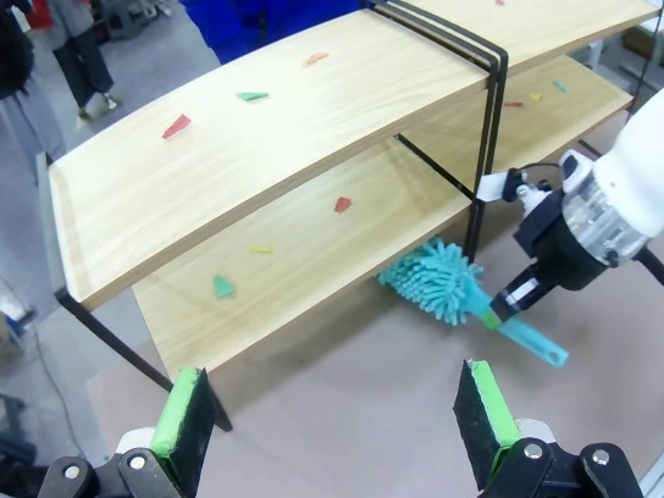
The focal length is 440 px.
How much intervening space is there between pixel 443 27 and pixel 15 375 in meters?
2.07

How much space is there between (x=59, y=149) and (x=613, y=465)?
9.037 ft

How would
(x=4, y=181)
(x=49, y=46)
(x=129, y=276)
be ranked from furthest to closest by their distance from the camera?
(x=4, y=181), (x=49, y=46), (x=129, y=276)

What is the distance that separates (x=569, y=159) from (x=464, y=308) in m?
0.23

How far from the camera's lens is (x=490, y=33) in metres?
0.42

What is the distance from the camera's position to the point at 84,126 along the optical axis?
8.501 feet

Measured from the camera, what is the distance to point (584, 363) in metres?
0.53

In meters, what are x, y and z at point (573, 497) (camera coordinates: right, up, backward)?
(0.058, -0.059, -0.083)

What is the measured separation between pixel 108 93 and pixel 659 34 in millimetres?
3167

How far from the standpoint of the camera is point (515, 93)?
2.047 feet

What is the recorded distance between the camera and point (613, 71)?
1958 mm

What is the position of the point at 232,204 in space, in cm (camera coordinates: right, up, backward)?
(-7.1, 3.2, -31.1)

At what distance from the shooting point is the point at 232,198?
315 mm

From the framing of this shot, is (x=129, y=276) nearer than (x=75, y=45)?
Yes

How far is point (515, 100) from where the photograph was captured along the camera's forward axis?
0.61m

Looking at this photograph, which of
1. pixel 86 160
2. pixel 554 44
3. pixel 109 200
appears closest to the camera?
pixel 109 200

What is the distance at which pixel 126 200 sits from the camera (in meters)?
0.33

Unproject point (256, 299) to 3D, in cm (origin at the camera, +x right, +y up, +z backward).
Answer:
(-8.2, -5.5, -47.5)

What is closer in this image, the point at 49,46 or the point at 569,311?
the point at 569,311

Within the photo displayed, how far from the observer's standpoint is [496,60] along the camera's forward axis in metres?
0.36

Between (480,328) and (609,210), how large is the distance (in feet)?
1.02

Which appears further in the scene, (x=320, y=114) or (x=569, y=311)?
(x=569, y=311)

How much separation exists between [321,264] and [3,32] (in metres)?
2.12
